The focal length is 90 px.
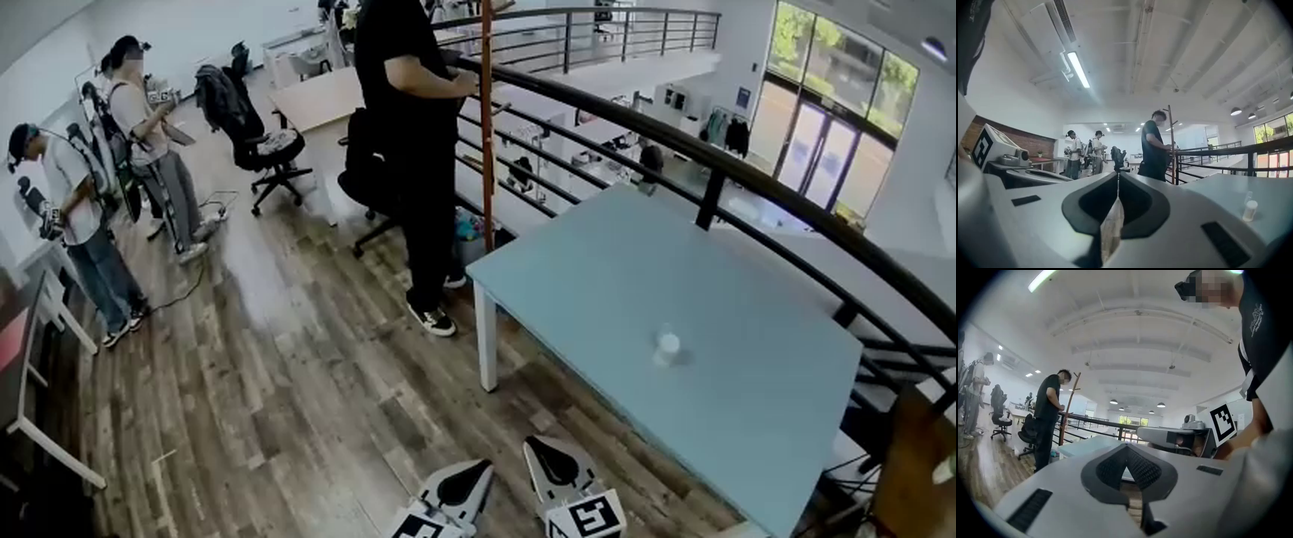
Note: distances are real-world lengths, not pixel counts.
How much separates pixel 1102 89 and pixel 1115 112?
1.12 m

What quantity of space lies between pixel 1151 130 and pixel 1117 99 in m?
2.89

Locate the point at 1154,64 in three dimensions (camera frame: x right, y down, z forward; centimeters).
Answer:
(96.9, -221.9, 233.8)

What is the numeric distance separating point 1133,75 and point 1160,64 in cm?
97.0

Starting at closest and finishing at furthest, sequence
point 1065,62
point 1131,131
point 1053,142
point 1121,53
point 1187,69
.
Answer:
point 1065,62
point 1121,53
point 1187,69
point 1053,142
point 1131,131

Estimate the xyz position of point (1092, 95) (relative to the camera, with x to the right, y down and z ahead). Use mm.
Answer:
(-1398, -1608, 3332)

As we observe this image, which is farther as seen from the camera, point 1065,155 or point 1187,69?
point 1065,155

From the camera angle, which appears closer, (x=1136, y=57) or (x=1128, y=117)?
(x=1136, y=57)

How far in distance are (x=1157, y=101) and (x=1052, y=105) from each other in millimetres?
4360

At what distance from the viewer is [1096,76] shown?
2.52 m

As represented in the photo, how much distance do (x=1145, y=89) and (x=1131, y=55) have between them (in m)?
1.80

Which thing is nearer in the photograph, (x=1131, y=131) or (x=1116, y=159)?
(x=1116, y=159)

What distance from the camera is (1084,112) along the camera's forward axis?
3.44m

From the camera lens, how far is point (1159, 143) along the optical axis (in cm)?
113.2

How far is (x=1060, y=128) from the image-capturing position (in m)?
3.15

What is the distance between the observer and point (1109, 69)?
2.34 meters

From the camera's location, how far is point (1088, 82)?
2.09 meters

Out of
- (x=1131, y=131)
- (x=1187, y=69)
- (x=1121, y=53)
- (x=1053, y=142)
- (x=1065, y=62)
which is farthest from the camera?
(x=1131, y=131)

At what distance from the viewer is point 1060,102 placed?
9.899ft

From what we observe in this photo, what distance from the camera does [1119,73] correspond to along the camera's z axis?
2.52m

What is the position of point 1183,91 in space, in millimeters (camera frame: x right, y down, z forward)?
(2819, -2025, 3609)

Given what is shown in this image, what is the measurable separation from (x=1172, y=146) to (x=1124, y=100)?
3.02m

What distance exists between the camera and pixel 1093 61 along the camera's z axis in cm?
195.7
